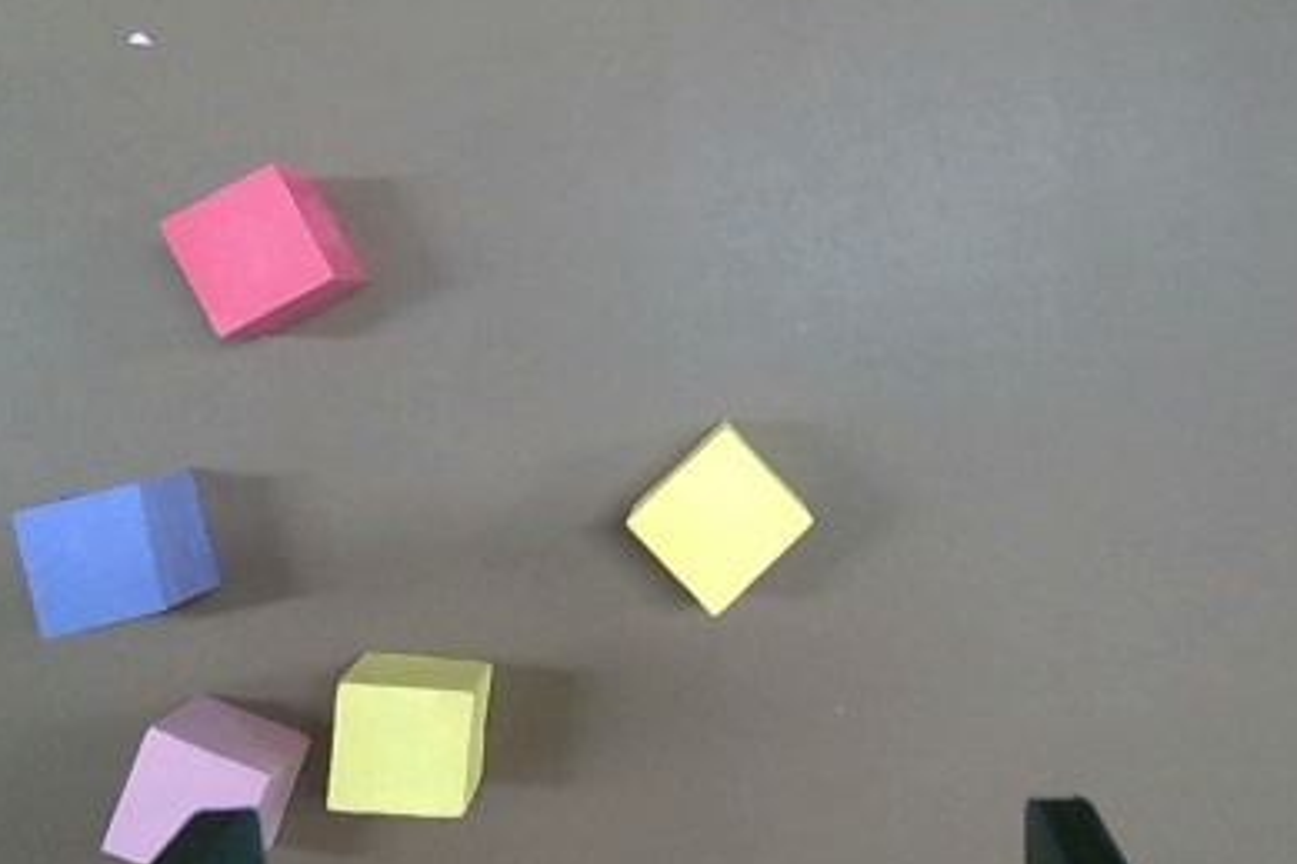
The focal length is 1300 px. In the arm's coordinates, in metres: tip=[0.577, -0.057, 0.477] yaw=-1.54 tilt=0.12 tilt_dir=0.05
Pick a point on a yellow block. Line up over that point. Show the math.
Yellow block: at (715, 518)
Going straight down, the gripper lands at: (707, 484)
Error right in the image ≈ 0.003 m
Error up in the image ≈ -0.016 m
Image right, in the arm's axes = (cos(yaw), sin(yaw)) = (cos(-1.54), sin(-1.54)) = (0.031, -1.000)
Image up, in the arm's axes = (-sin(yaw), cos(yaw)) = (1.000, 0.031)
Move = error right × image right + error up × image up = 0.003 × (0.031, -1.000) + (-0.016) × (1.000, 0.031) = (-0.016, -0.003) m
New position = tip + move = (0.577, -0.057) + (-0.016, -0.003) = (0.561, -0.060) m
Distance to move = √((-0.016)² + (-0.003)²) = 0.016 m
Lined up to begin with (within 0.02 m)? 0.016 < 0.02, so yes
